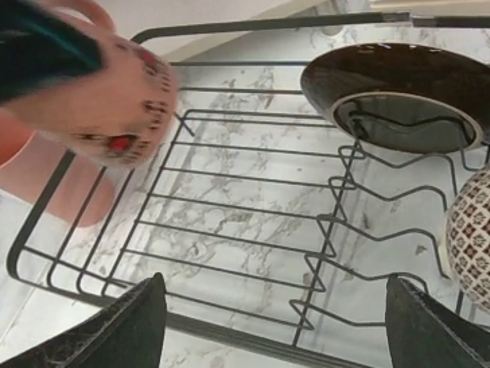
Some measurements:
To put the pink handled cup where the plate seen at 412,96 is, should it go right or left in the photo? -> Right
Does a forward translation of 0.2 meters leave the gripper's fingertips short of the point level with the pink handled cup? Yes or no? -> No
